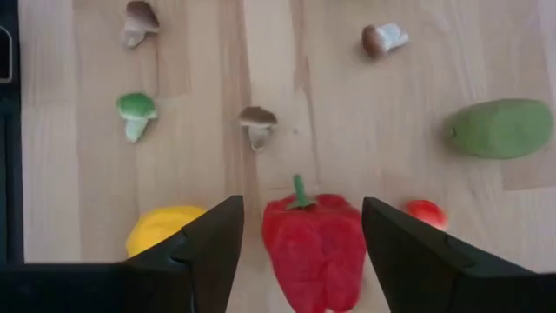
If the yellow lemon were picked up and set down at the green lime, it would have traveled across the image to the right.
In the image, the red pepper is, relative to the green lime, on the left.
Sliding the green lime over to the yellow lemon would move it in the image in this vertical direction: down.
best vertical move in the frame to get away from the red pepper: up
